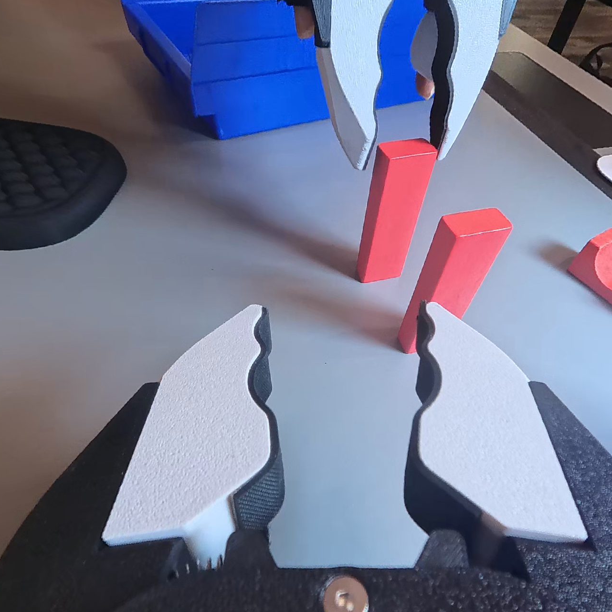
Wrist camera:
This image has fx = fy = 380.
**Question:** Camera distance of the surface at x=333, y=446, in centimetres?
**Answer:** 18.9 cm

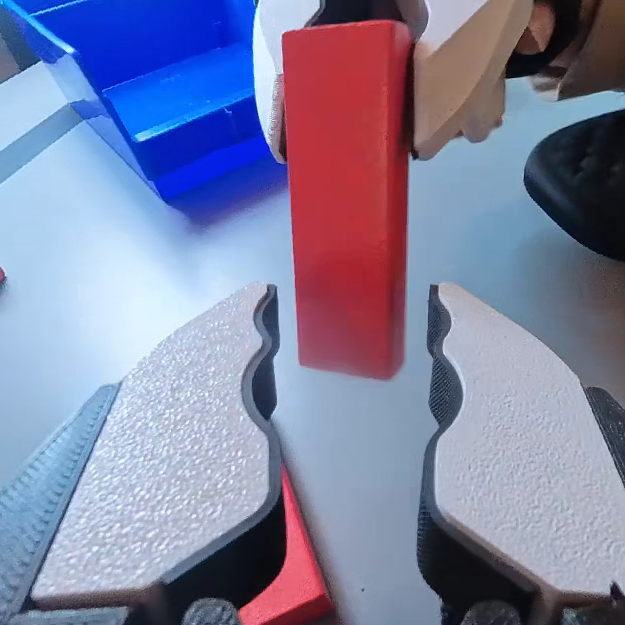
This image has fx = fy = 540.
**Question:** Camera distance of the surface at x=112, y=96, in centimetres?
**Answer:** 55.2 cm

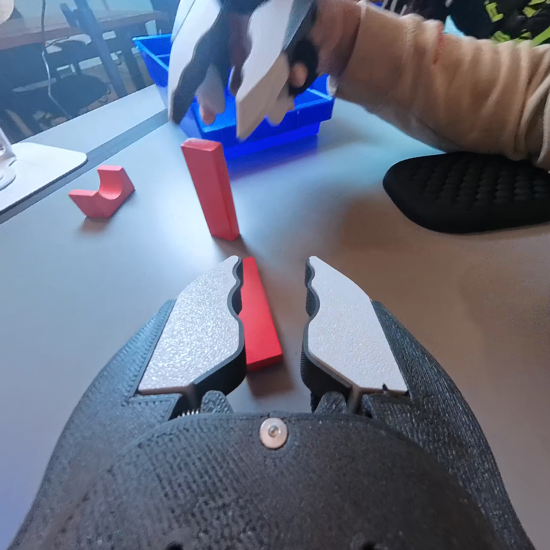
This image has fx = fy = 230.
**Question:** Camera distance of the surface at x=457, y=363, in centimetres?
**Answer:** 16.0 cm

